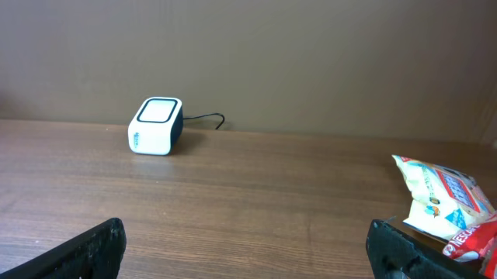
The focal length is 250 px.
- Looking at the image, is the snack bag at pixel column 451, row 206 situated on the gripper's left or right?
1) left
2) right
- 2
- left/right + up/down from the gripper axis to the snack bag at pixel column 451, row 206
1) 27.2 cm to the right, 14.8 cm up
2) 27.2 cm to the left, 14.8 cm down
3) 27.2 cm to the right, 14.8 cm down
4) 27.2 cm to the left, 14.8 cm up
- 3
